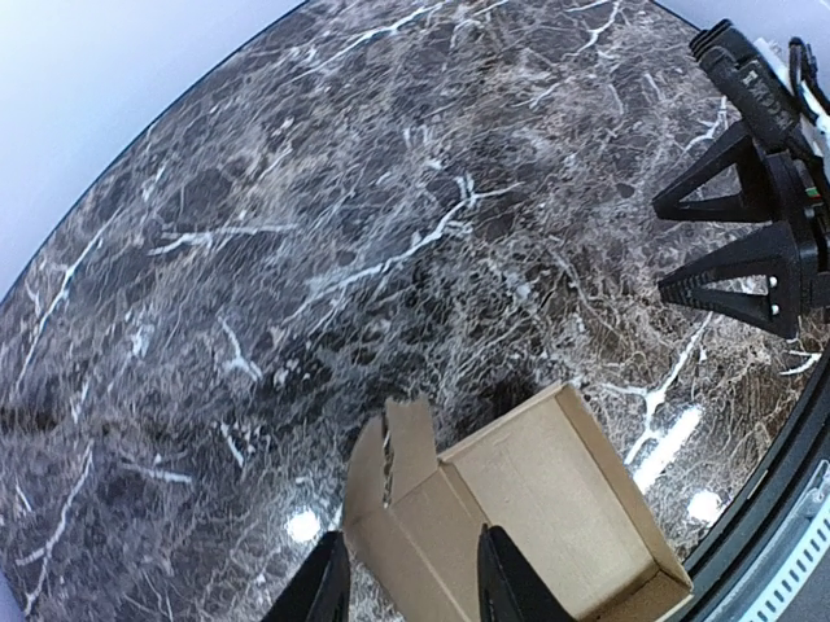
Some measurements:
fingertip-to-box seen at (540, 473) distance	23 cm
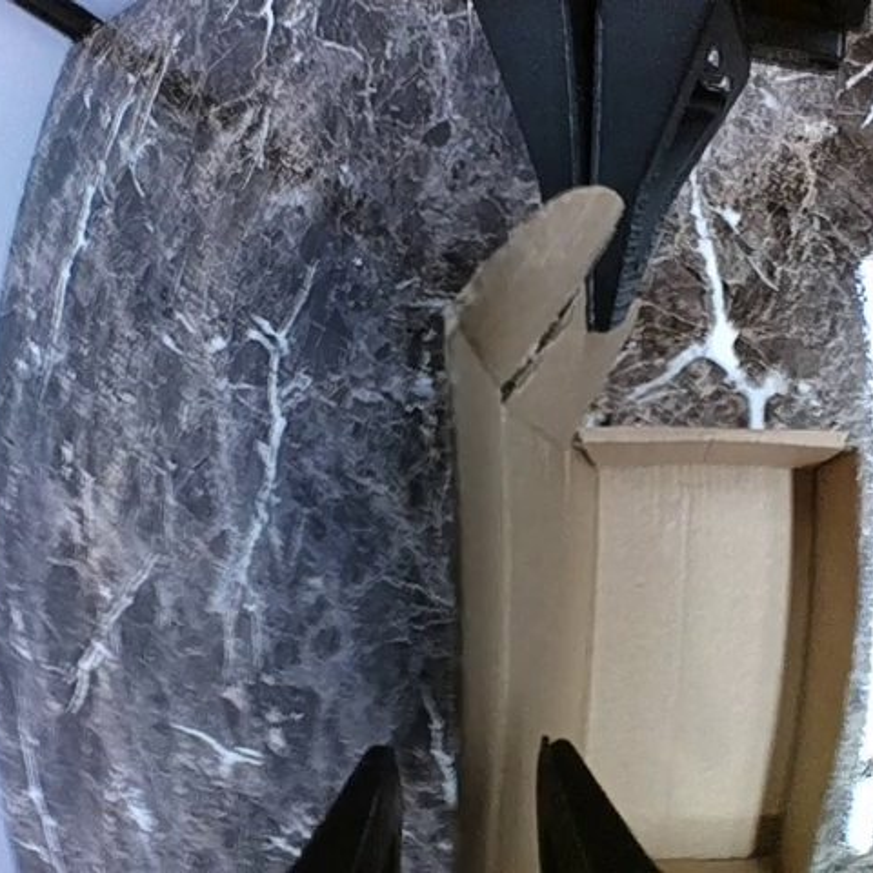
fingertip-to-box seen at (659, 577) distance	15 cm
